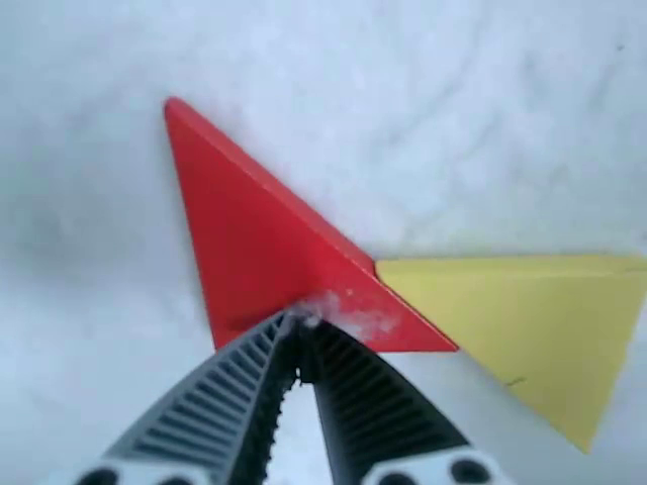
camera to the spot at pixel (82, 270) distance pls -> 11.8 cm
distance from camera to the spot at pixel (641, 226)? -> 11.0 cm
Identify whichever of the spot at pixel (180, 310) and the spot at pixel (509, 118) lies farther from the camera. -> the spot at pixel (180, 310)
How far does the spot at pixel (288, 373) lie from the point of view of this shot? -> 11.2 cm
Estimate the distance between the camera and the spot at pixel (532, 184). -> 10.5 cm
Tell me the distance from the viewpoint to the spot at pixel (565, 345). -> 12.3 cm
